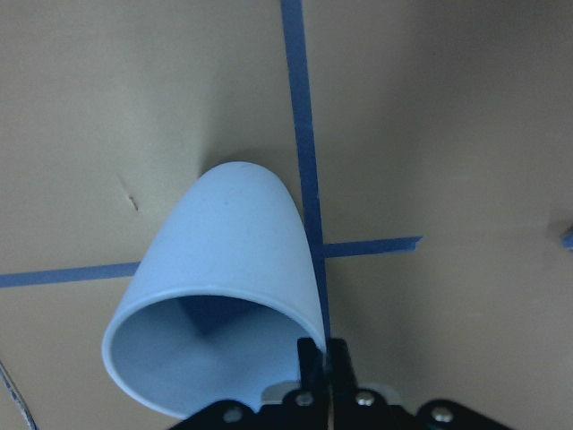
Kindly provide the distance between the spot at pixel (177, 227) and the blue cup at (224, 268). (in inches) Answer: 1.4
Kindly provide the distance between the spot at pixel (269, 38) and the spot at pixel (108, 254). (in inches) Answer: 6.3
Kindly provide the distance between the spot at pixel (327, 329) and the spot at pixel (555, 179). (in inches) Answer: 6.5
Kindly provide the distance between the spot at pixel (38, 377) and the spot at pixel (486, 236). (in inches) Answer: 12.9
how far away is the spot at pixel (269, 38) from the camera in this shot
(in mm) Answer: 201
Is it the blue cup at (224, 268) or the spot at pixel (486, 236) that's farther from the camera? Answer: spot at pixel (486, 236)
